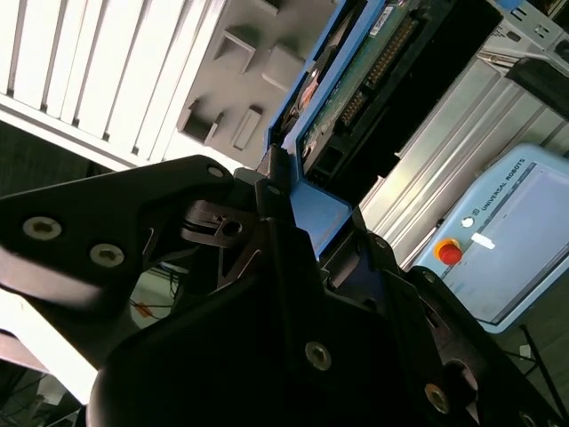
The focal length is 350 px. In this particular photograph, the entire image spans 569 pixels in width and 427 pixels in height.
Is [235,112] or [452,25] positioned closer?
[452,25]

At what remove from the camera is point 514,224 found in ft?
1.607

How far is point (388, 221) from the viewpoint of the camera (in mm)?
525

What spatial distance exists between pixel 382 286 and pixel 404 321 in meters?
0.014

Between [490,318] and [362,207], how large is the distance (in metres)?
0.306

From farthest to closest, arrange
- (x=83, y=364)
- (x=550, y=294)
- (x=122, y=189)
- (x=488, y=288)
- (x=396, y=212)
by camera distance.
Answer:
(x=550, y=294), (x=488, y=288), (x=396, y=212), (x=122, y=189), (x=83, y=364)

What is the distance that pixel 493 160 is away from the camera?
1.527 feet

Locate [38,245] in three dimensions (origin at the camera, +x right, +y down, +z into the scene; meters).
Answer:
(-0.045, 0.006, 0.065)

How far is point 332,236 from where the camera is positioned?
138mm

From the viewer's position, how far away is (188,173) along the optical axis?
0.102 metres

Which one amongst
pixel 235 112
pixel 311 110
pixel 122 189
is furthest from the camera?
pixel 235 112

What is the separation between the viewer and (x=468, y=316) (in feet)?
0.363

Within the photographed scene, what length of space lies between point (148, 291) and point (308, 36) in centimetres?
134.3

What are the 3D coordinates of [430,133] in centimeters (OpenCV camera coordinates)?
(19.2, -10.1, 45.6)

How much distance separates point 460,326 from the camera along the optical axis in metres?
0.105

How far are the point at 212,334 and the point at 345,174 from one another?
0.086m

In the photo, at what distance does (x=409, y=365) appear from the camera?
75 mm

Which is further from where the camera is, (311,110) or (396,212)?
(396,212)

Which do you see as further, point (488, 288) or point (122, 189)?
point (488, 288)

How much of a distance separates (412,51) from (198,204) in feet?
0.279

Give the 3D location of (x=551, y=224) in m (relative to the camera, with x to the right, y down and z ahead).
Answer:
(0.385, 0.019, 0.499)

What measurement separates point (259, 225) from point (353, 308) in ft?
0.111

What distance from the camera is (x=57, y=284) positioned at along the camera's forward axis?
0.209ft
